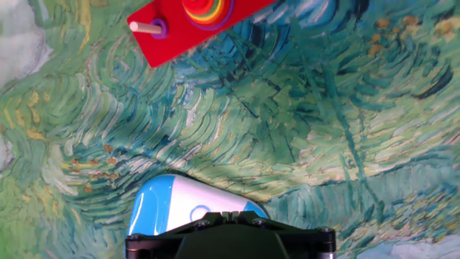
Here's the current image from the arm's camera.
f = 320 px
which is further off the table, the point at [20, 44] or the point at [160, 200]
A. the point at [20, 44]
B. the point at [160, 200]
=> B.
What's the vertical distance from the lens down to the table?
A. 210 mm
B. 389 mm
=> B.
